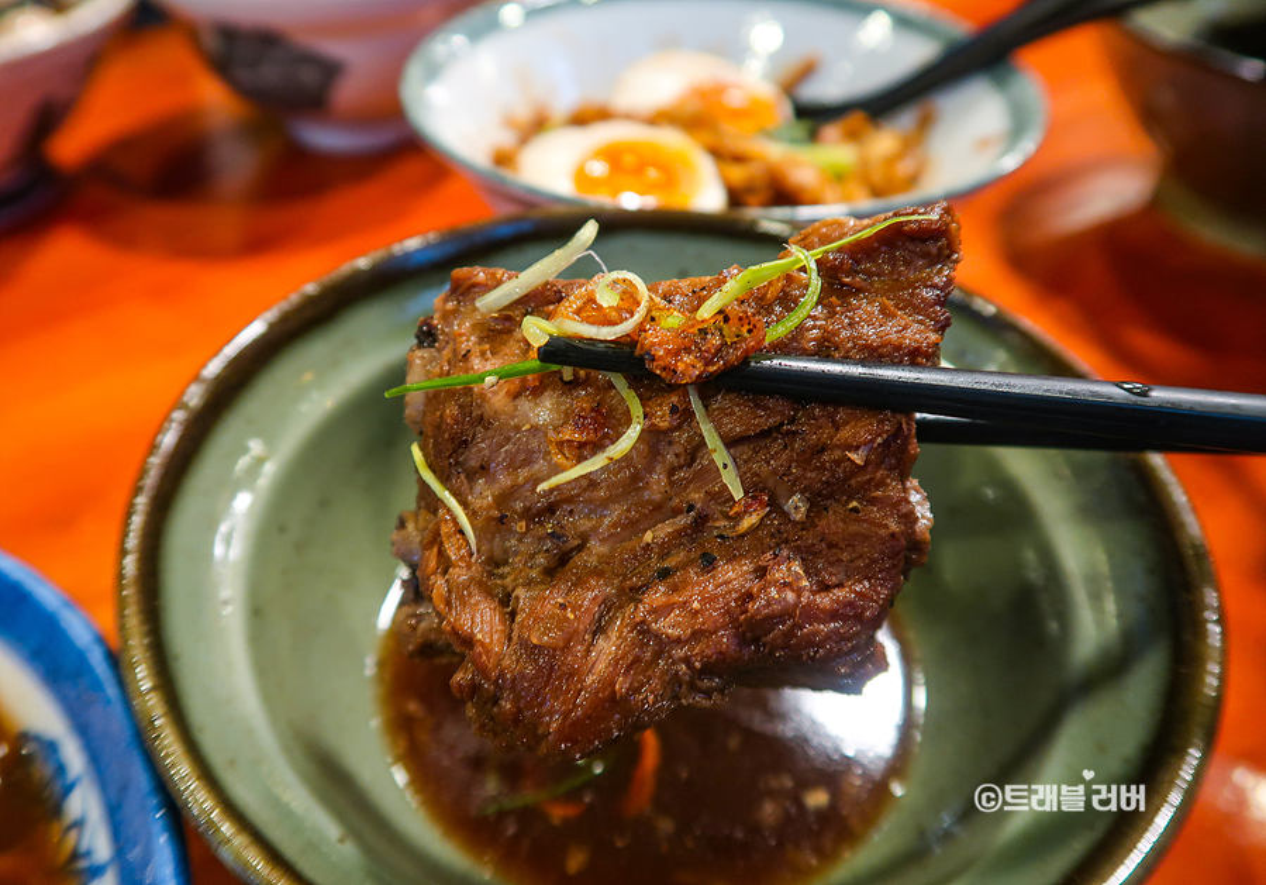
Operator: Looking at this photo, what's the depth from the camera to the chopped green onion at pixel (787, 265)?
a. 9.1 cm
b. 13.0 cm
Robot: b. 13.0 cm
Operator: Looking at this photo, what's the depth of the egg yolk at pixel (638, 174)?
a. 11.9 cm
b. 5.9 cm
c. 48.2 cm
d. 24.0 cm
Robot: d. 24.0 cm
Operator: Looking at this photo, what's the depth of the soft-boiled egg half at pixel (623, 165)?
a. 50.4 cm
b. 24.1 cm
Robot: b. 24.1 cm
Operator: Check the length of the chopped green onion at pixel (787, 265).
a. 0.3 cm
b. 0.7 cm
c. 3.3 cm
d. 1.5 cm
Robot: c. 3.3 cm
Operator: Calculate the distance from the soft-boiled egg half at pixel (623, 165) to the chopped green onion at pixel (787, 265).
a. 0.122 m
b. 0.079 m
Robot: a. 0.122 m
